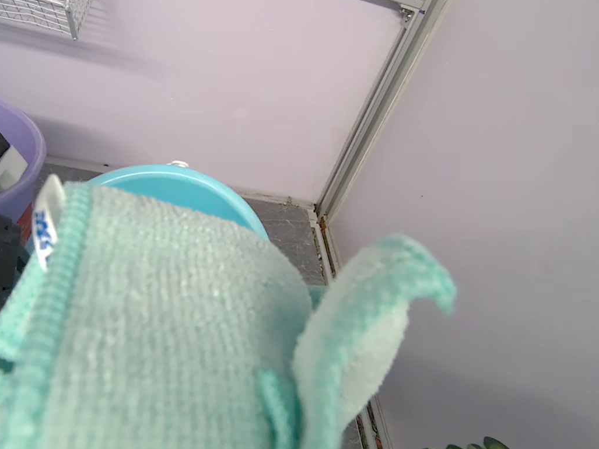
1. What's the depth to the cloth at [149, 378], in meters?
Depth: 0.063 m.
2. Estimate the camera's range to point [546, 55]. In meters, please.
Estimated at 0.440 m.
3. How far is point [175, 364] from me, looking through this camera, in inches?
Maybe 2.6 in.
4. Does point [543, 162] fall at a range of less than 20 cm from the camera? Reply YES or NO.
NO
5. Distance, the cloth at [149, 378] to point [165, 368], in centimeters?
0.3 cm
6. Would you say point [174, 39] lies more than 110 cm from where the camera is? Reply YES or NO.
NO
